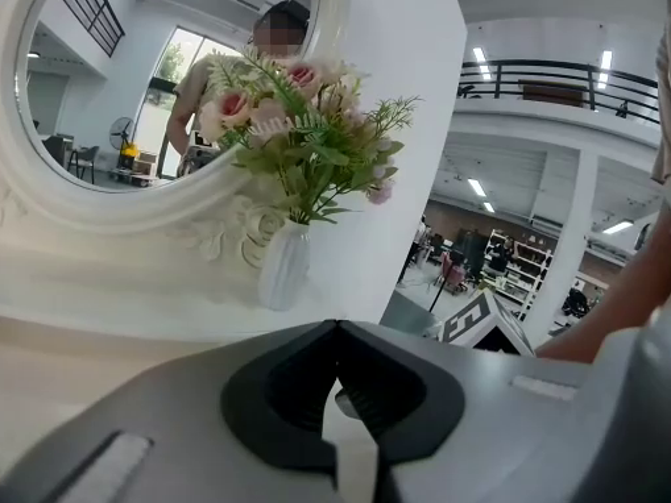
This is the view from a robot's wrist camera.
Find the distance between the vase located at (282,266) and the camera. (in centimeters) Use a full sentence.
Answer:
Measured from the camera, the vase located at (282,266) is 23.9 centimeters away.
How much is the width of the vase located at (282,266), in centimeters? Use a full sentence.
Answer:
The vase located at (282,266) has a width of 5.9 centimeters.
